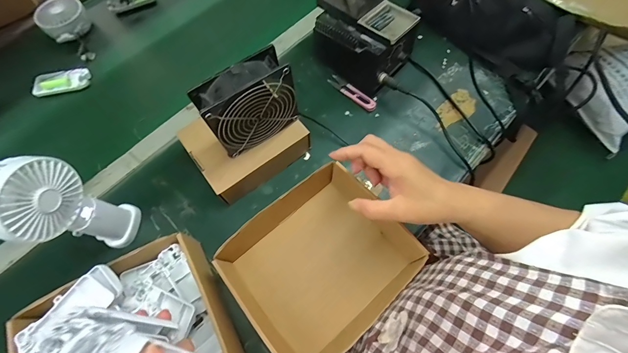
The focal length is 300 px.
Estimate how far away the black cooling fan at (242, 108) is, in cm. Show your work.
Endpoints: (202, 118), (290, 66)
Real span ≈ 13.6 cm
Span in the image = √((290 - 202)² + (118 - 66)²) = 102 px
Depth = focal length × real span / span in the image = 300 × 13.6 / 102 = 40.0 cm
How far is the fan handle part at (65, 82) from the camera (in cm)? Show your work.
Endpoints: (32, 87), (91, 76)
Real span ≈ 11.4 cm
Span in the image = √((91 - 32)² + (87 - 76)²) = 60 px
Depth = focal length × real span / span in the image = 300 × 11.4 / 60 = 57.0 cm
